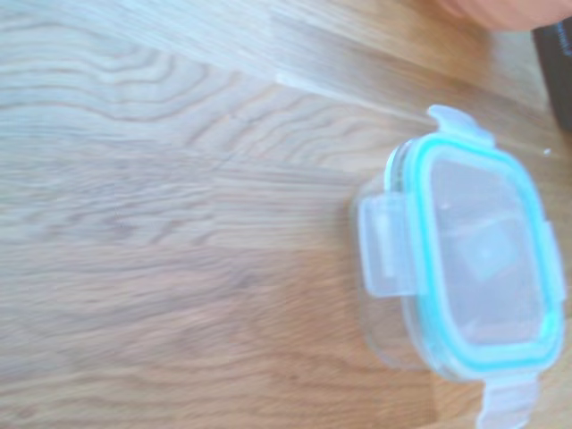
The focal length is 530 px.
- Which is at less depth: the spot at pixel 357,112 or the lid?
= lid
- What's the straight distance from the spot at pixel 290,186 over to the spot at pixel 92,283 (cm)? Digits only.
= 12.5
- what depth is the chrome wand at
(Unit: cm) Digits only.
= no chrome wand in this image
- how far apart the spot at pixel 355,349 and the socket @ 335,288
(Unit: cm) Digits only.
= not in frame
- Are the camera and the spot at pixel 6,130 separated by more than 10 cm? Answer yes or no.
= yes
